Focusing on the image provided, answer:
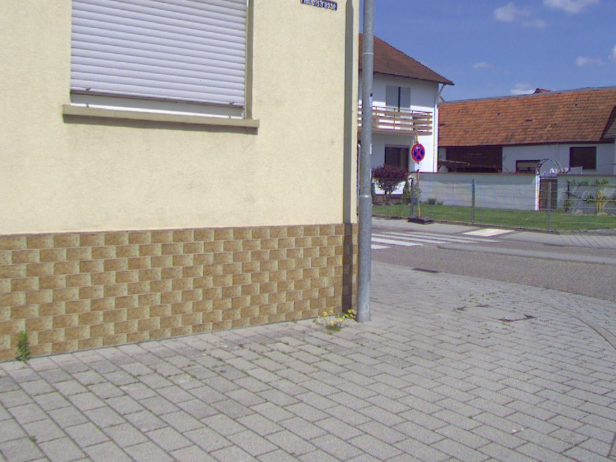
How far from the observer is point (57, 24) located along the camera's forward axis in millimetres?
4916

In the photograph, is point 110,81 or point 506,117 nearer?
point 110,81

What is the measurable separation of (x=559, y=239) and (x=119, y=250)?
540 inches

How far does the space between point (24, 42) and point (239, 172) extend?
2.14m

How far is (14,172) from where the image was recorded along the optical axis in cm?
486

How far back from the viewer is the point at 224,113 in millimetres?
6081

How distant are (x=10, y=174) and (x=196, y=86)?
1.80 meters

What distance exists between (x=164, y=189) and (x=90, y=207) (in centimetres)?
66

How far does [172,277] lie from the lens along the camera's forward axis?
5.66 meters

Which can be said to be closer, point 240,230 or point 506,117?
point 240,230

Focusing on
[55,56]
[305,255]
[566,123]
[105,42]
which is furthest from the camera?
[566,123]

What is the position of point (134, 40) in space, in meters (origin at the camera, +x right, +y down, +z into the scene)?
(-1.48, -1.56, 5.41)

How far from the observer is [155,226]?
5.61 m

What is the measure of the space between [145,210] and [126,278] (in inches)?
22.7

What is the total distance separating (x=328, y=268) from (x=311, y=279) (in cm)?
23

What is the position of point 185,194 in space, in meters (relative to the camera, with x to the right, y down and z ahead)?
(-1.09, -0.31, 5.75)

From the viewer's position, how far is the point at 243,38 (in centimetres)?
608

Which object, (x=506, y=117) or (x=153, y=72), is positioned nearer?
(x=153, y=72)

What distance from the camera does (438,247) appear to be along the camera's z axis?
1374cm

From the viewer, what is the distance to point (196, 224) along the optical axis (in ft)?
19.1

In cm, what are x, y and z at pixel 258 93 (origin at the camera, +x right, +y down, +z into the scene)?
(-48, -126, 611)

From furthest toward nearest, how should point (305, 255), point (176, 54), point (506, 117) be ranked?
point (506, 117) > point (305, 255) > point (176, 54)

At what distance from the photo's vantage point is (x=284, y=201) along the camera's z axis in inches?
252
